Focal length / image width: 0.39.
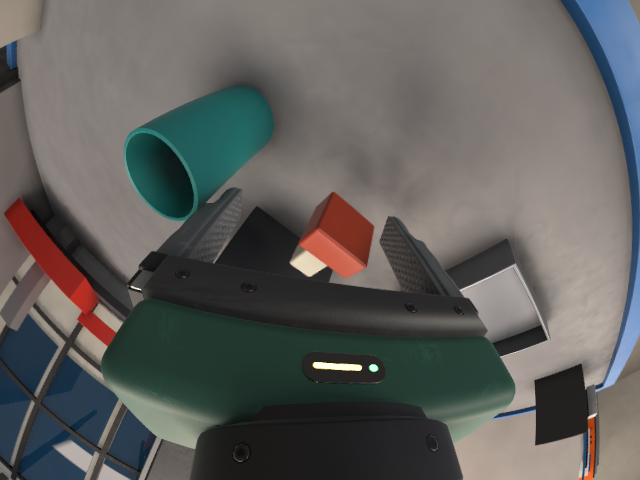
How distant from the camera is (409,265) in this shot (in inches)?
5.50

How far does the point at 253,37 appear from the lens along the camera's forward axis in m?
0.137

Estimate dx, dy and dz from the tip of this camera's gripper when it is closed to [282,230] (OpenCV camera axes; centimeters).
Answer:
(-3.5, 0.8, 7.4)

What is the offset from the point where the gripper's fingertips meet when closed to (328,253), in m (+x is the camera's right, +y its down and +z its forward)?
(0.009, 0.026, -0.038)

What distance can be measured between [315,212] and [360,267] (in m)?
0.047

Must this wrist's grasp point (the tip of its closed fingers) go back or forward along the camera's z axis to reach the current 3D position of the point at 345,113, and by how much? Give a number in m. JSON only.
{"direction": "back", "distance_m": 0.019}

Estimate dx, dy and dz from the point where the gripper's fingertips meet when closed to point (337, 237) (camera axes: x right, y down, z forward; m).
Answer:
(0.014, 0.016, -0.043)

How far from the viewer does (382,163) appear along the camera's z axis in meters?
0.186

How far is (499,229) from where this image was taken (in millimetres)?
188

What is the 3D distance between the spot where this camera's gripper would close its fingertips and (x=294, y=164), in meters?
0.057

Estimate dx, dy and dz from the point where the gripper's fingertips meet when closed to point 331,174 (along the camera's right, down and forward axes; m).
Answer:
(0.014, -0.038, 0.021)

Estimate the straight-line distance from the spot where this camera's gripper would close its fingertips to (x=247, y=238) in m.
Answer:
0.079

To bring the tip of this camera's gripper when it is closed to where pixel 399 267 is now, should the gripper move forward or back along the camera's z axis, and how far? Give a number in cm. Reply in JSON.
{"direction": "back", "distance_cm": 3.4}

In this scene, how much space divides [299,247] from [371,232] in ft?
0.178

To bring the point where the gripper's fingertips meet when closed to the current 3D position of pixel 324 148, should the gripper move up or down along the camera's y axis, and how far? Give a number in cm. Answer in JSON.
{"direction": "up", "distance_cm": 5.6}

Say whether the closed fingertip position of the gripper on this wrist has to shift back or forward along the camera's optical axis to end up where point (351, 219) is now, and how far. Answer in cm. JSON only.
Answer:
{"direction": "back", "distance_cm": 2.6}

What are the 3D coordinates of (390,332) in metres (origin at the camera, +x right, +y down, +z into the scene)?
(0.020, 0.026, 0.064)

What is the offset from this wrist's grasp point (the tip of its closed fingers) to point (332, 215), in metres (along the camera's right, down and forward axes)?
(0.012, 0.003, -0.036)

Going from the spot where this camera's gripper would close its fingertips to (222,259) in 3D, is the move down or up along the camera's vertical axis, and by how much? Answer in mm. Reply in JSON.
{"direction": "down", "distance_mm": 35}

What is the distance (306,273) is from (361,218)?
2.27 inches
